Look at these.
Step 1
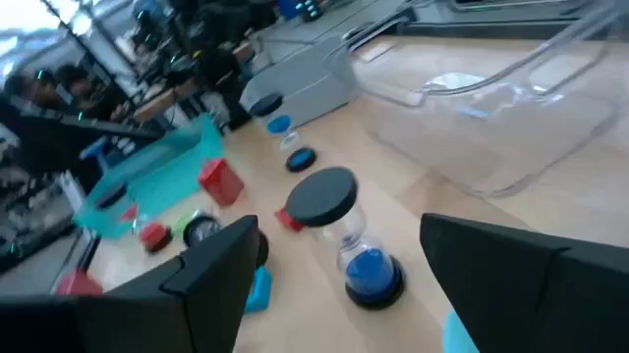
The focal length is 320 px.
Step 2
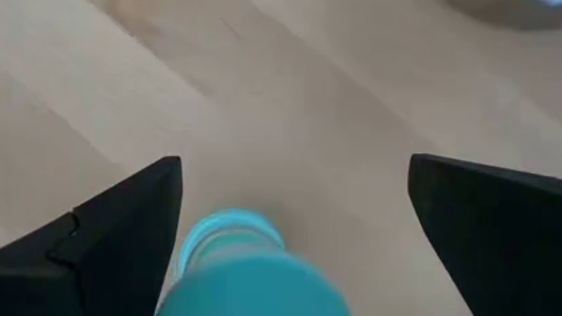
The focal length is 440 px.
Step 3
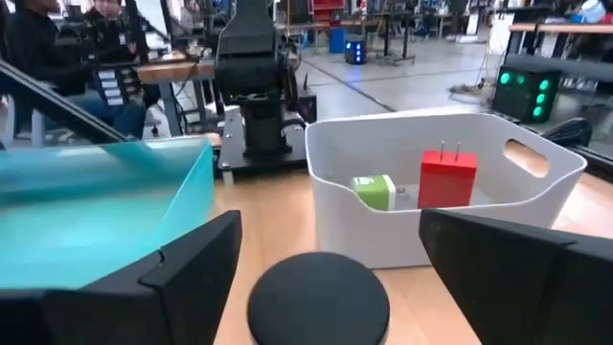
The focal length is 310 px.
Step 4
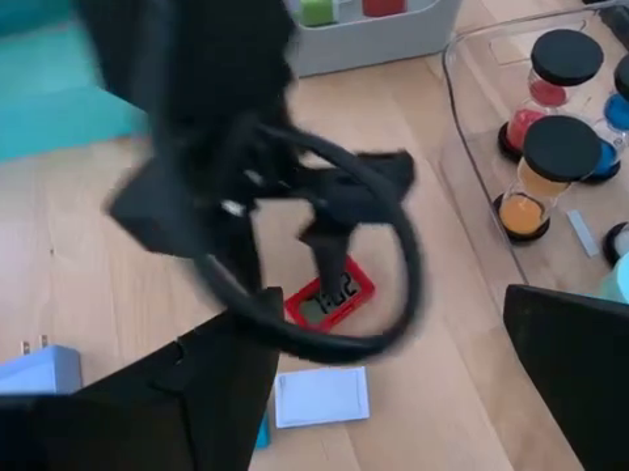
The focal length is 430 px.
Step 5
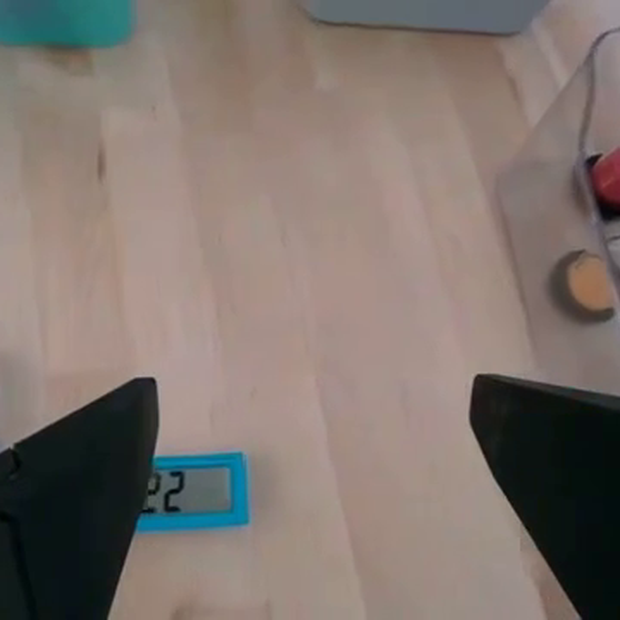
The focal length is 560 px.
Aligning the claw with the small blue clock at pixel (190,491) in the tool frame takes 50 mm left and 126 mm down.
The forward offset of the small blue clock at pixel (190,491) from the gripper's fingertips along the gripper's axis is 130 mm.
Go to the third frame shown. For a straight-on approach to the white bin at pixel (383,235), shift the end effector 46 mm right and 67 mm down.
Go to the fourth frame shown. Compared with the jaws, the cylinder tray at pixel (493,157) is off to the right.
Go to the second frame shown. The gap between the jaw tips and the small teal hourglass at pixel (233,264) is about 31 mm.
